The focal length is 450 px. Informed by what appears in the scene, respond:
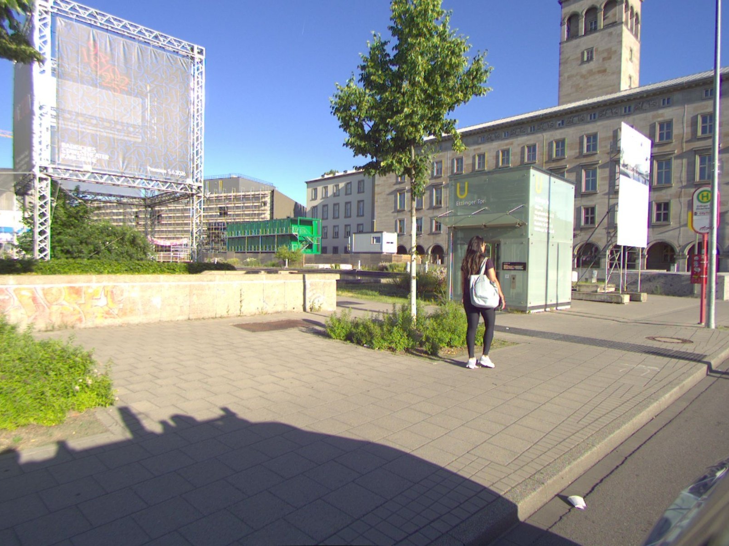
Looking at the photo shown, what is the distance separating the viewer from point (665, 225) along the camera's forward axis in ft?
164

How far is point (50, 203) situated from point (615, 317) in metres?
17.9

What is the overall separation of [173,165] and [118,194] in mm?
5179

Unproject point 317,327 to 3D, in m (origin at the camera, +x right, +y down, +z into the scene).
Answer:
(-0.95, 1.04, 8.96)

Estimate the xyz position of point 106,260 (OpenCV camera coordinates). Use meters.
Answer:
(-7.70, -0.37, 12.97)

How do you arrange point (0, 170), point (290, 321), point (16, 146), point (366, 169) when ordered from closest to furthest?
point (366, 169) → point (290, 321) → point (0, 170) → point (16, 146)

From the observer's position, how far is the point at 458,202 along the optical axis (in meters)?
15.2

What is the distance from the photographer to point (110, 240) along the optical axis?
1453cm

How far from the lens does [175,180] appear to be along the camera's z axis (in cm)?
1810

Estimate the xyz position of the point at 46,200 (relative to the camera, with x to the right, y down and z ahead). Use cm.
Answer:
(-1085, -236, 1465)

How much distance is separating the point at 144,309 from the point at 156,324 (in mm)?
555

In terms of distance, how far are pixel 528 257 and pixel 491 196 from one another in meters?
2.19

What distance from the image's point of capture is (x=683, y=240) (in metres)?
49.0

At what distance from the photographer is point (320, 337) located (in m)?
7.87

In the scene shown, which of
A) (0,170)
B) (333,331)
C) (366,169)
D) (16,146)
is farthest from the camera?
(16,146)

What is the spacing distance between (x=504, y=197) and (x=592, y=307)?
4867 mm

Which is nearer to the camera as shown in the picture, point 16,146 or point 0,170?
point 0,170

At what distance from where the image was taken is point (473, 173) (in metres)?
14.8

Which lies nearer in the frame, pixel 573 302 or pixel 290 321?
pixel 290 321

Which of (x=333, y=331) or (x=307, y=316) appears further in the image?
(x=307, y=316)

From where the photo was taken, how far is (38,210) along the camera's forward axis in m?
12.6

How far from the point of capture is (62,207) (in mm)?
14686

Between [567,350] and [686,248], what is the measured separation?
5057cm
